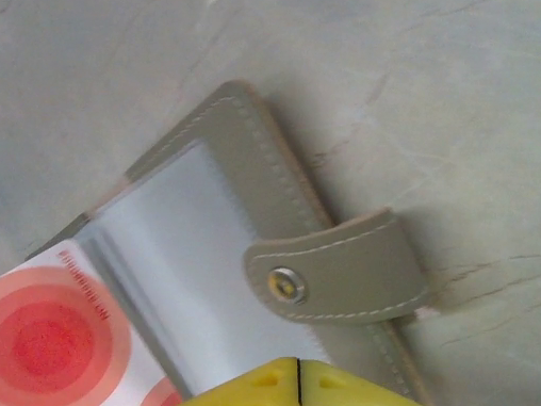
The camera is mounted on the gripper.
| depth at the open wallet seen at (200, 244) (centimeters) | 13.1 |
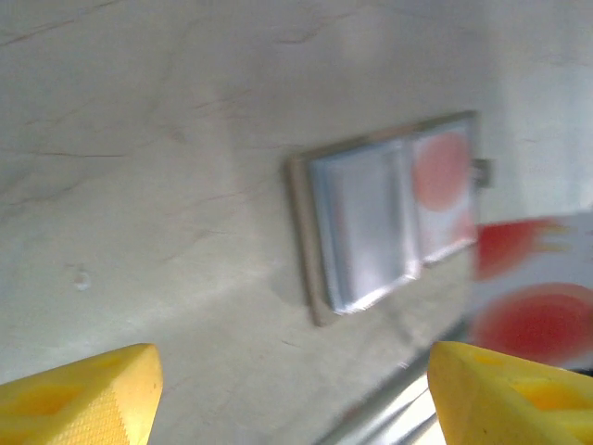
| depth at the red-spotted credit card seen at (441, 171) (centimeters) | 24.4 |
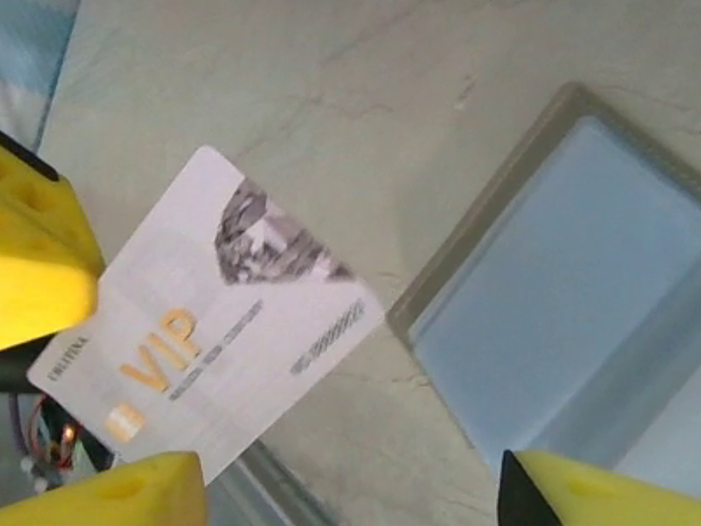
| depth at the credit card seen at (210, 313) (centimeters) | 15.8 |
